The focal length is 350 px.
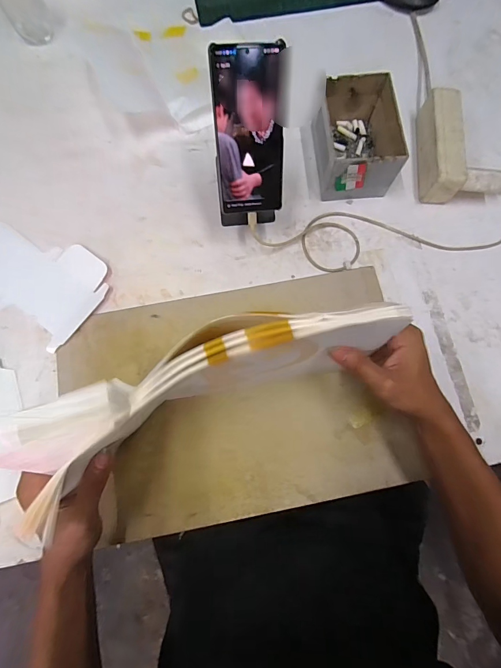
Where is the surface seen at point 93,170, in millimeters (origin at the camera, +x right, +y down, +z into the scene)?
(-242, -252, 534)

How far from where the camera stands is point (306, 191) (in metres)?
0.532

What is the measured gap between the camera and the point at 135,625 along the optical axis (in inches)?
41.61

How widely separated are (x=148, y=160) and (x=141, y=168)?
0.018m

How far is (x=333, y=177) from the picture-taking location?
47.6cm

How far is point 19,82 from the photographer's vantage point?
0.580 metres

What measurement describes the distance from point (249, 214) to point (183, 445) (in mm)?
308

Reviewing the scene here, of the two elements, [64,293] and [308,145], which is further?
[308,145]

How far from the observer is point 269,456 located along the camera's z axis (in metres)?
0.433

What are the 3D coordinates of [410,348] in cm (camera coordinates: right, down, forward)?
(15.5, 1.4, 33.6)

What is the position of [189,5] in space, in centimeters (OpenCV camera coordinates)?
(-11.0, -58.8, 61.9)

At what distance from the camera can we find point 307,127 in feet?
1.835

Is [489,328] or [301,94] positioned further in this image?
[301,94]

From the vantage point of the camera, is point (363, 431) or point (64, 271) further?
point (64, 271)

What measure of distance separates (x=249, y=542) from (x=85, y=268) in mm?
460

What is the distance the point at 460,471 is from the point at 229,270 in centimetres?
36.2

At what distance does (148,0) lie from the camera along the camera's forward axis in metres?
0.615

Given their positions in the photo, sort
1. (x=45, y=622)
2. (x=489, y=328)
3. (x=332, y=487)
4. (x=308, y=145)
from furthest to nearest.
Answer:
(x=308, y=145)
(x=489, y=328)
(x=332, y=487)
(x=45, y=622)

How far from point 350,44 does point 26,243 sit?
2.058 feet

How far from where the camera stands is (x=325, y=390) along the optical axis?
457mm

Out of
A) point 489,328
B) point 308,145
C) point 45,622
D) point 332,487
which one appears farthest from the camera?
point 308,145

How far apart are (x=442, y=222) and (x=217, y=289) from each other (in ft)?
1.163

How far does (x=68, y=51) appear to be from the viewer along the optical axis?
586 millimetres
